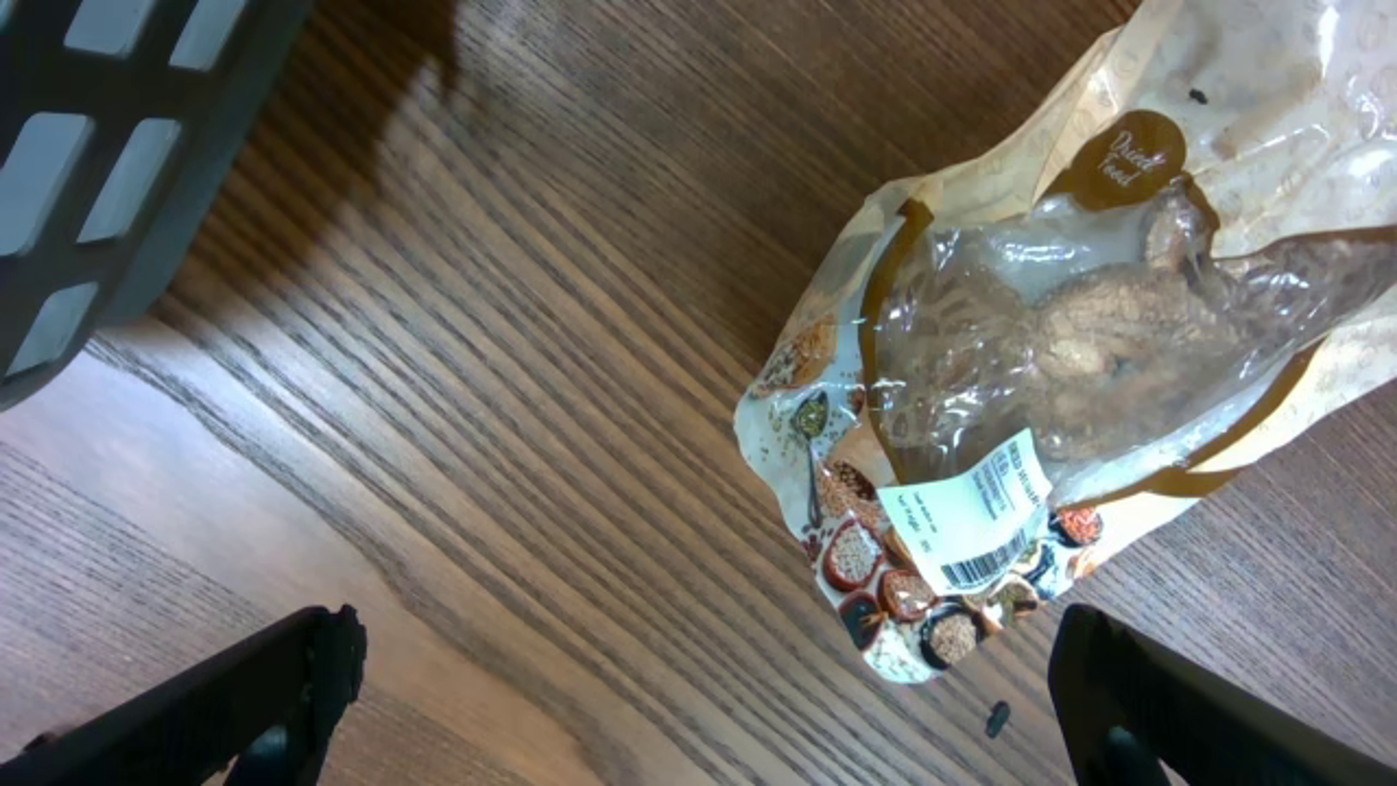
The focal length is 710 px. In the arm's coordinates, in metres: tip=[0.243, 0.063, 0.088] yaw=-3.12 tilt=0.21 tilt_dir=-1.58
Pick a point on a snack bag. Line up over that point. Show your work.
Snack bag: at (1099, 306)
Where the gripper would land: (696, 425)
Error right in the picture ~ 0.087 m
Error up in the picture ~ 0.038 m
Picture right, in the arm's axes = (cos(yaw), sin(yaw)) = (cos(-3.12), sin(-3.12)) = (-1.000, -0.022)
Picture up, in the arm's axes = (-sin(yaw), cos(yaw)) = (0.022, -1.000)
Move = error right * picture right + error up * picture up = 0.087 * (-1.000, -0.022) + 0.038 * (0.022, -1.000) = (-0.086, -0.040) m
Goal = tip + move = (0.243, 0.063) + (-0.086, -0.040) = (0.157, 0.023) m
Distance to move = sqrt((-0.086)**2 + (-0.040)**2) = 0.095 m
Lined up before moving (within 0.02 m)? 0.095 >= 0.02, so no
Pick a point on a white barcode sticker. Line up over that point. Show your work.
White barcode sticker: at (968, 516)
Where the gripper would land: (696, 425)
Error right in the picture ~ 0.067 m
Error up in the picture ~ -0.015 m
Picture right, in the arm's axes = (cos(yaw), sin(yaw)) = (cos(-3.12), sin(-3.12)) = (-1.000, -0.022)
Picture up, in the arm's axes = (-sin(yaw), cos(yaw)) = (0.022, -1.000)
Move = error right * picture right + error up * picture up = 0.067 * (-1.000, -0.022) + (-0.015) * (0.022, -1.000) = (-0.067, 0.014) m
Goal = tip + move = (0.243, 0.063) + (-0.067, 0.014) = (0.176, 0.077) m
Distance to move = sqrt((-0.067)**2 + 0.014**2) = 0.068 m
Lined up before moving (within 0.02 m)? 0.068 >= 0.02, so no
